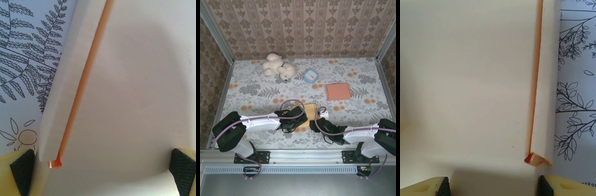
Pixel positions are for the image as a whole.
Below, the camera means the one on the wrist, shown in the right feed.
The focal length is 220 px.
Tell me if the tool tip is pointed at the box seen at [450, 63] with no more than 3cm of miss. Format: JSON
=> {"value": false}
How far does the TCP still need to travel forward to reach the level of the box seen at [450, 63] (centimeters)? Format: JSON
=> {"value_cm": 4.9}
